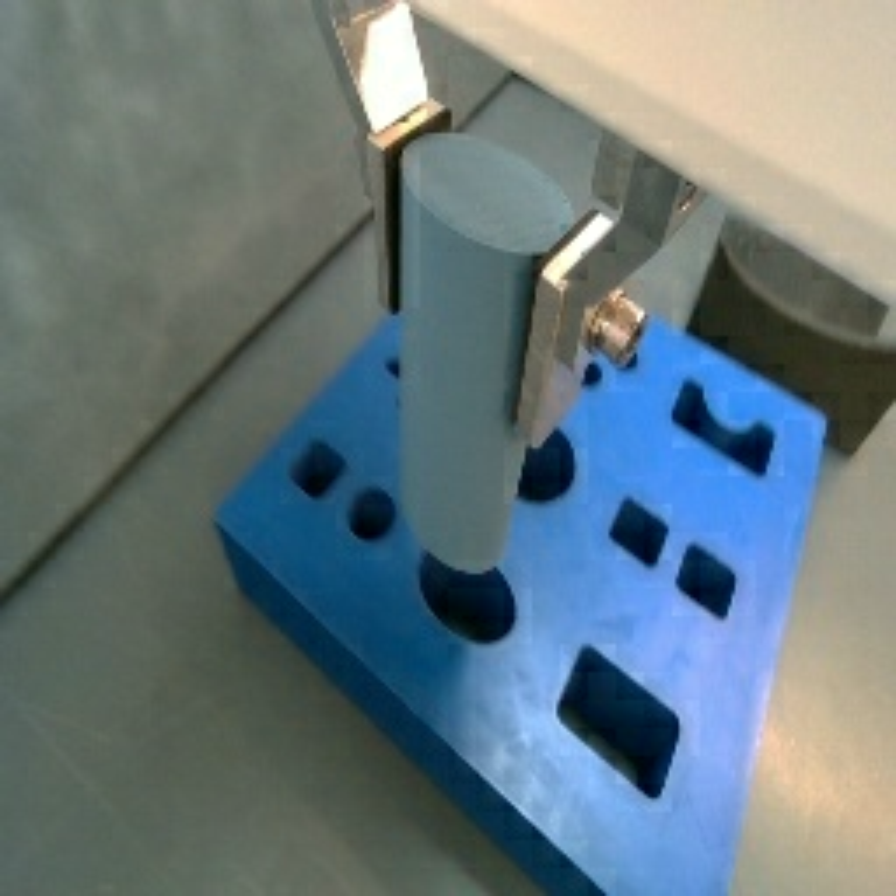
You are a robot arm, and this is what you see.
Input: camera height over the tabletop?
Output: 0.263 metres.
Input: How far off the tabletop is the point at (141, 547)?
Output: 0.000 metres.
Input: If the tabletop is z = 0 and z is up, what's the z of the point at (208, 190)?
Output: 0.060 metres.
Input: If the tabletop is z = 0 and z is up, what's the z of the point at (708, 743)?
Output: 0.050 metres.
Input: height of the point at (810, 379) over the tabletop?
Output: 0.029 metres.
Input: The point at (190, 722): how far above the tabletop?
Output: 0.000 metres.
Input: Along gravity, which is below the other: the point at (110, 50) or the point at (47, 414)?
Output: The point at (47, 414).
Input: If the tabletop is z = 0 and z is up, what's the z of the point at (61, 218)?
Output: 0.081 metres.
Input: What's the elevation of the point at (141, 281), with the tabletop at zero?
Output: 0.049 metres.
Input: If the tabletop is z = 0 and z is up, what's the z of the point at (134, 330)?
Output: 0.038 metres.
